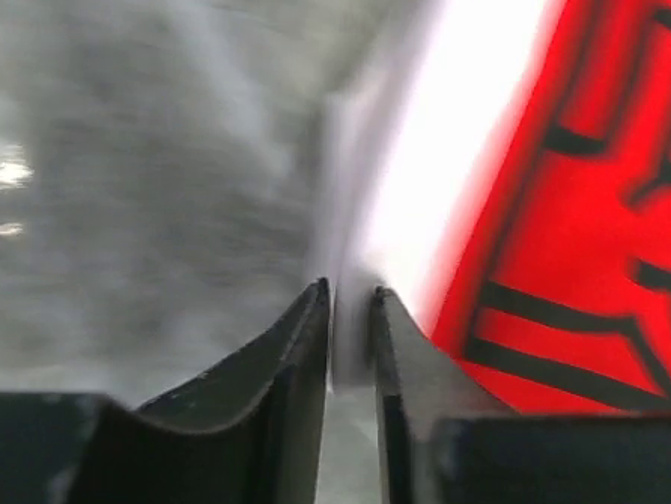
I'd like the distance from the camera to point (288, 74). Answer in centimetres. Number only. 15.6
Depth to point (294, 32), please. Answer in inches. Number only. 6.1
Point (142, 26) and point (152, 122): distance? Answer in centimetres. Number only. 2.3
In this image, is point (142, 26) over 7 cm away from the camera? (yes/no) yes
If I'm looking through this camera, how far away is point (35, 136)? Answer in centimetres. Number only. 13.9
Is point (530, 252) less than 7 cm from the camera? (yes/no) no
